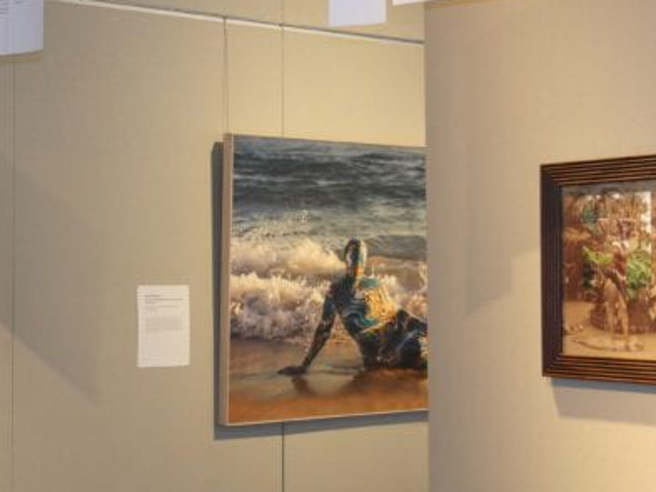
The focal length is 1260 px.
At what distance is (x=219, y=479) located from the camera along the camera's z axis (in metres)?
5.31

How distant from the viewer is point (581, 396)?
285cm

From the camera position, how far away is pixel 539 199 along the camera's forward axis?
9.58ft

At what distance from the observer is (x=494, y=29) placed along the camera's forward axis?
304 cm

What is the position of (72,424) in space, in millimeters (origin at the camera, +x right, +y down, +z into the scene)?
(-1003, 703, 4865)

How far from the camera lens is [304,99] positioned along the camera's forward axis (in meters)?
5.71

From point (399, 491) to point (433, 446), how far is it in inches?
116

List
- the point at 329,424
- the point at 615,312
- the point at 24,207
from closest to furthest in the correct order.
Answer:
1. the point at 615,312
2. the point at 24,207
3. the point at 329,424

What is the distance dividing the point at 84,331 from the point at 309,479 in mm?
1338

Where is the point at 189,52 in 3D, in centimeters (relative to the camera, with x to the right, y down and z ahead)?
(-59, -82, 529)

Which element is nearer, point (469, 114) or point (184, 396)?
point (469, 114)

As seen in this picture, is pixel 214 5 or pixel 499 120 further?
pixel 214 5

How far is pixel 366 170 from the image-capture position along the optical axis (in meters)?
5.85

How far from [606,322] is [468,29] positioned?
0.80 meters

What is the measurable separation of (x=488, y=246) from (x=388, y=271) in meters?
2.88

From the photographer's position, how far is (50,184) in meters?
4.83

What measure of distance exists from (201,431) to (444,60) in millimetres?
2593

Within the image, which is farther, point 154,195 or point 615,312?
point 154,195

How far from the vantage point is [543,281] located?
9.46 feet

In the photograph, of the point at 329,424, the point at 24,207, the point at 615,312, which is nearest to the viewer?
the point at 615,312

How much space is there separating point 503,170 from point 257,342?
257 centimetres

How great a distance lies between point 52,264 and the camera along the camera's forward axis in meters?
4.83

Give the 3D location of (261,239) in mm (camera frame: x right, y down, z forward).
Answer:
(-290, -29, 5403)
